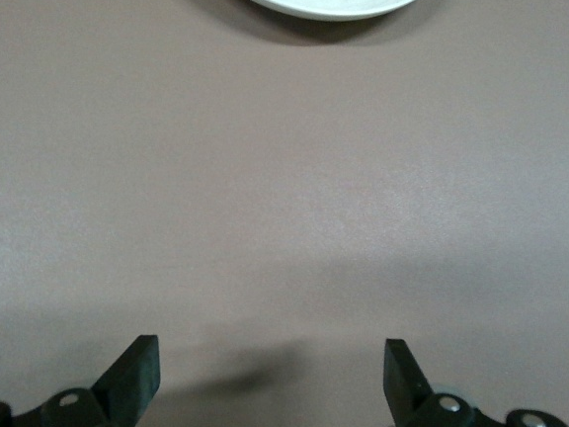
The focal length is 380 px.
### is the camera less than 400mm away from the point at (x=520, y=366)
yes

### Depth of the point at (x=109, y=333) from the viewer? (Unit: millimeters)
189mm

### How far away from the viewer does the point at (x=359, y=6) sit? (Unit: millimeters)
228mm

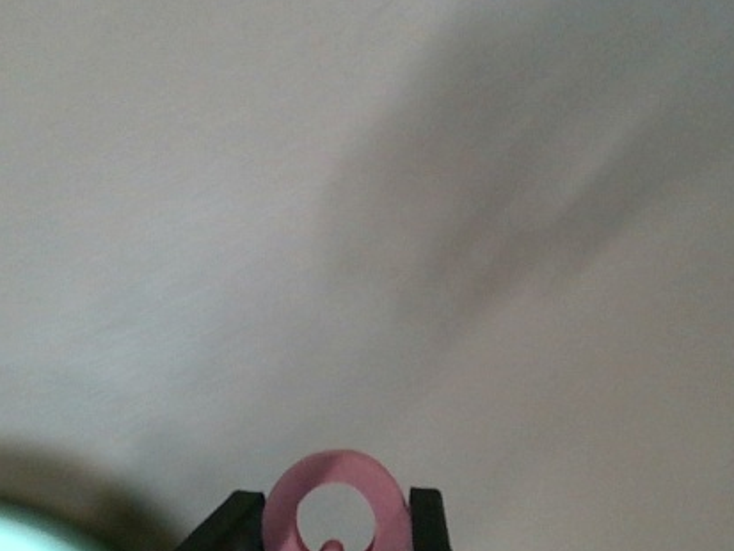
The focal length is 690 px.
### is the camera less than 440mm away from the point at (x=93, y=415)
yes

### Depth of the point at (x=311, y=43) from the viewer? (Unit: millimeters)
213mm

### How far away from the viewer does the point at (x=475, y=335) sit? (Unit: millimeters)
237mm

